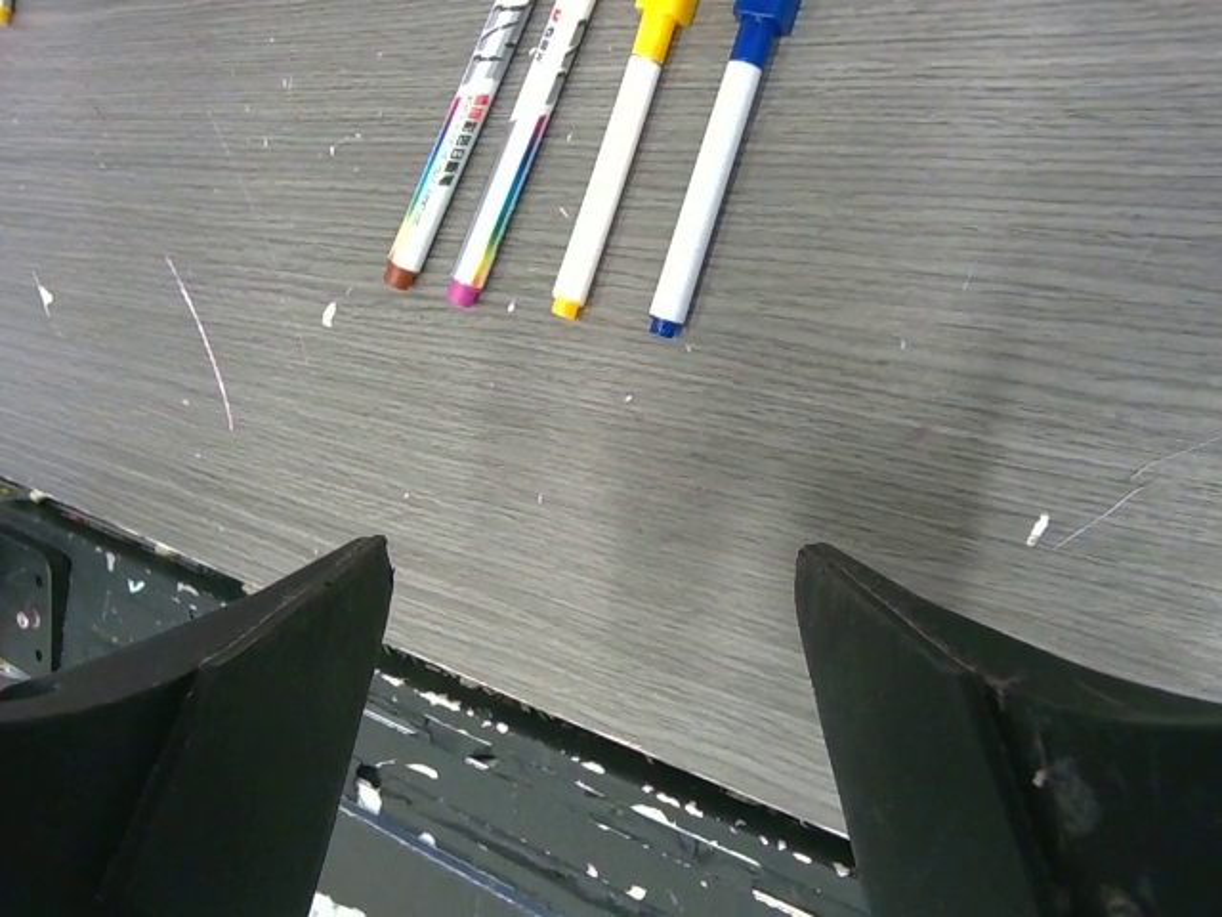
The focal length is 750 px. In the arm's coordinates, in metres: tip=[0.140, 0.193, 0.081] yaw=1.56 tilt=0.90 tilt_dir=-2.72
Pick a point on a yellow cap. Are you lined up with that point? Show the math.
Yellow cap: at (652, 37)
Where the gripper would land if it went straight down: (713, 511)
Error right in the picture ≈ -0.013 m
Error up in the picture ≈ 0.127 m
Picture right, in the arm's axes = (cos(yaw), sin(yaw)) = (cos(1.56), sin(1.56)) = (0.011, 1.000)
Picture up, in the arm's axes = (-sin(yaw), cos(yaw)) = (-1.000, 0.011)
Move = error right · picture right + error up · picture up = -0.013 · (0.011, 1.000) + 0.127 · (-1.000, 0.011) = (-0.127, -0.012) m
New position = tip + move = (0.140, 0.193) + (-0.127, -0.012) = (0.013, 0.181) m
Distance to move = √((-0.127)² + (-0.012)²) = 0.128 m
Lined up (within 0.02 m)? 0.128 ≥ 0.02, so no
